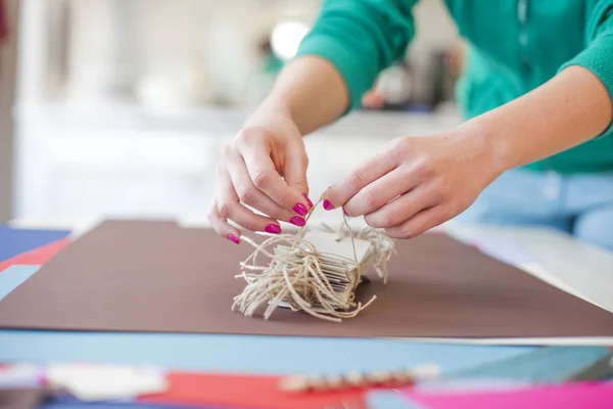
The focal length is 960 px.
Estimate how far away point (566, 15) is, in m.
1.124
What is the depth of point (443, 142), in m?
0.804
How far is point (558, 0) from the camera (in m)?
1.119
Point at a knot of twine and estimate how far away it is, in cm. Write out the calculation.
Pixel: (308, 274)
Edge pixels: (234, 299), (389, 258)
Size in the image = √((389 - 234)² + (299 - 258)²) = 160 px
Real size ≈ 13.1 cm
Distance = focal length · real size / size in the image = 960 · 13.1 / 160 = 78.6 cm
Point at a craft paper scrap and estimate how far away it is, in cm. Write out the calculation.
Pixel: (106, 380)
Edge pixels: (47, 378), (167, 383)
Size in the image = √((167 - 47)² + (383 - 378)²) = 120 px
Real size ≈ 7.9 cm
Distance = focal length · real size / size in the image = 960 · 7.9 / 120 = 63.2 cm
